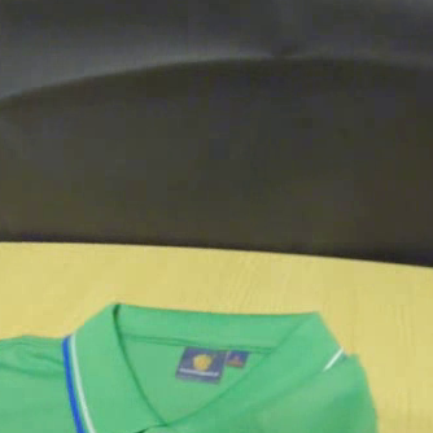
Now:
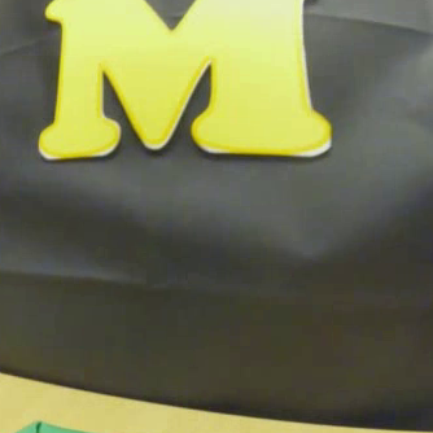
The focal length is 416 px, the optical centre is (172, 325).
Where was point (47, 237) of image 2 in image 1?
[95, 30]
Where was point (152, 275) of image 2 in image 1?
[281, 52]
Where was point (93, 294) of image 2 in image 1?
[183, 96]
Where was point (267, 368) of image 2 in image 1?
out of view
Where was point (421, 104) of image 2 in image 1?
out of view
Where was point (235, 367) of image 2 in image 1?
[422, 196]
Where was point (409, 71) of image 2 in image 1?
out of view
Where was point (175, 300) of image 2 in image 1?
[324, 88]
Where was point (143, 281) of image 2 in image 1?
[266, 64]
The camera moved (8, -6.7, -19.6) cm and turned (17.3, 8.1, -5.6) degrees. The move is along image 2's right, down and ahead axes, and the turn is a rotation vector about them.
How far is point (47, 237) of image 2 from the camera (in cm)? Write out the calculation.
Match in image 1: (95, 30)
Lens distortion: too large to triangulate
Estimated depth ≈ 51.0 cm
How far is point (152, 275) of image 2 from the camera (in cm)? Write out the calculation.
Match in image 1: (281, 52)
Lens distortion: too large to triangulate
Estimated depth ≈ 48.5 cm
